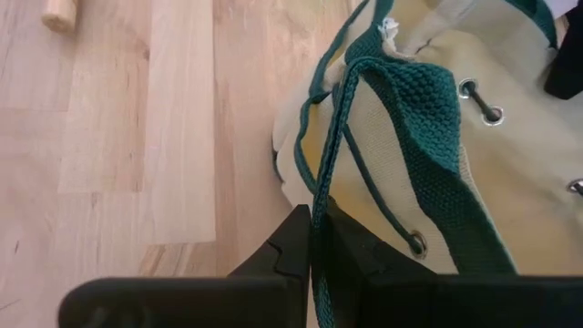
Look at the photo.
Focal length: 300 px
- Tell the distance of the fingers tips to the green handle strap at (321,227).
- It's 1.6 centimetres.
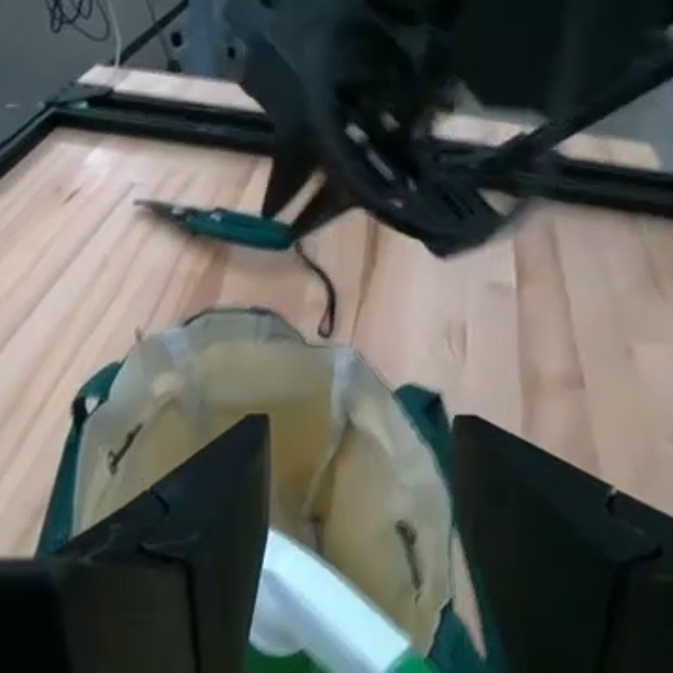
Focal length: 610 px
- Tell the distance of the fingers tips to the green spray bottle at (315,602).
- It's 9.4 centimetres.
